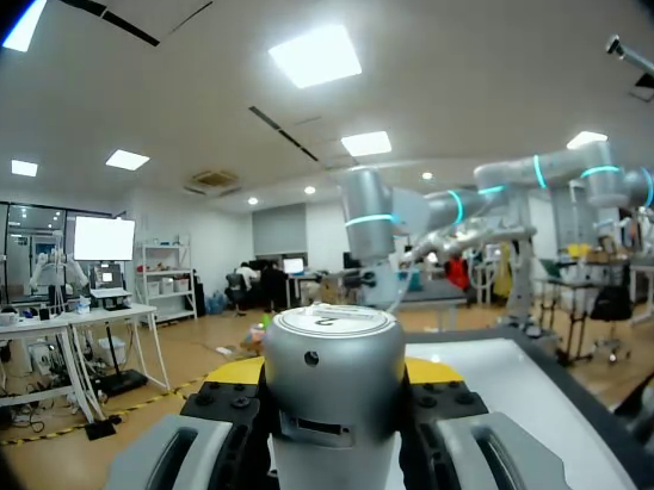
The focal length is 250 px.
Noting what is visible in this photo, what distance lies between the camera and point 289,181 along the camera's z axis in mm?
4592

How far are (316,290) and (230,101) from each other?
9.538ft

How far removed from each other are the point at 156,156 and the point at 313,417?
395.0 cm

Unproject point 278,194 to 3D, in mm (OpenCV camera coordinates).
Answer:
(-996, -1030, 5073)

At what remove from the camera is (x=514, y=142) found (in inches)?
109.59

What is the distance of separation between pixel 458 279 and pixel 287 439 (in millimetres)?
4537

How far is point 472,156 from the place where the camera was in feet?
11.504

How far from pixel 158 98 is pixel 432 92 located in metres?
2.729

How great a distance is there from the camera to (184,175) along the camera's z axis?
146.11 inches

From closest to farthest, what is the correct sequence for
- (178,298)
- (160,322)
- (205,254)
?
(160,322) → (178,298) → (205,254)

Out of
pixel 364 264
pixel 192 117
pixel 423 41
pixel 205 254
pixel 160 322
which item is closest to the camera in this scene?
pixel 364 264

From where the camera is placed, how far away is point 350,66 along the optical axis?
169.2cm

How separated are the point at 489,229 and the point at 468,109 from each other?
1705 millimetres

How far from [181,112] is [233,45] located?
1.076m

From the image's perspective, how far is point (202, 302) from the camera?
15.641ft

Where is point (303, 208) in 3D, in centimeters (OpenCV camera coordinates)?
(-51.2, -81.0, 549.7)

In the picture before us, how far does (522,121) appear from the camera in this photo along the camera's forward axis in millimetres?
2214

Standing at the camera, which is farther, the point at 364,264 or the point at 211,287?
the point at 211,287

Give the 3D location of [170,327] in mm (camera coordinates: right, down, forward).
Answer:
(-2742, 1403, 3615)

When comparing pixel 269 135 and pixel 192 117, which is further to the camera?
pixel 269 135

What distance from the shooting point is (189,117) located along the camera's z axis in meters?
2.209

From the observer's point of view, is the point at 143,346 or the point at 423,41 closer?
the point at 423,41

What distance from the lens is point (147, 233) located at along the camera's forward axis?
13.001 ft
